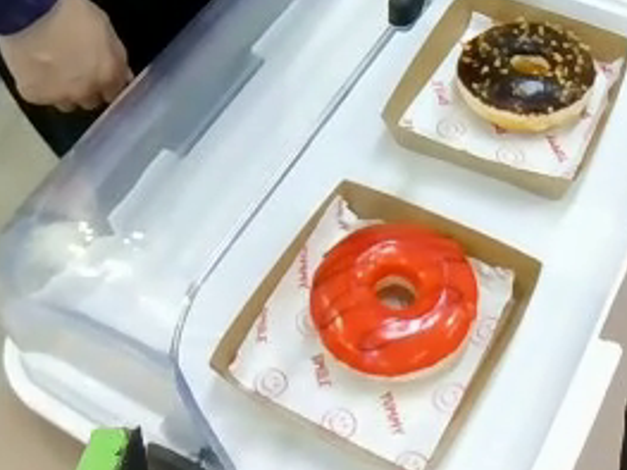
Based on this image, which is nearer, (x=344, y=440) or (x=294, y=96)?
(x=294, y=96)

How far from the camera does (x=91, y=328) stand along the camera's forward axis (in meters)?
0.32

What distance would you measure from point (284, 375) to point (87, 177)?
174 millimetres

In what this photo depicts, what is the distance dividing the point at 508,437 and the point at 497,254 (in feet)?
0.34

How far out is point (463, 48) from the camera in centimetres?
56.7

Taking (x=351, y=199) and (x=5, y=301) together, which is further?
(x=351, y=199)

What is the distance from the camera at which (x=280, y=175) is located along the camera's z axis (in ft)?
1.07

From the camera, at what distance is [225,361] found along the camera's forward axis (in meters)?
0.46

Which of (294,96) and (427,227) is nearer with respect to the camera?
(294,96)

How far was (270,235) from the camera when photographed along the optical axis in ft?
1.74

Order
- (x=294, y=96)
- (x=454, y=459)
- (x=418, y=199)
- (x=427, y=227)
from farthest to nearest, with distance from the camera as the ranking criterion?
(x=418, y=199) → (x=427, y=227) → (x=454, y=459) → (x=294, y=96)

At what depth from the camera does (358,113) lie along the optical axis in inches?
22.86

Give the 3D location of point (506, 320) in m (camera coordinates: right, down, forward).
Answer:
(0.106, 0.048, 0.469)

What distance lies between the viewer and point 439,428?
0.45 meters

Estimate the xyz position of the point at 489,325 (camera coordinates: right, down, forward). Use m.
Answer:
(0.098, 0.051, 0.474)

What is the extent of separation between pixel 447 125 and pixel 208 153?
0.26 m

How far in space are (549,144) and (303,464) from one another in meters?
0.26

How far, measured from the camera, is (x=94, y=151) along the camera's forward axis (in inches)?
14.30

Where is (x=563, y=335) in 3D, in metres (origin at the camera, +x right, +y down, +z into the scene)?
(0.140, 0.057, 0.471)

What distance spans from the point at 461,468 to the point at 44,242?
0.24 meters

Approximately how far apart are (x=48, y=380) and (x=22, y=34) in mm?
313

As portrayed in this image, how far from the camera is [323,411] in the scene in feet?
1.50

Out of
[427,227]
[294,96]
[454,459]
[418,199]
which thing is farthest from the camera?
[418,199]
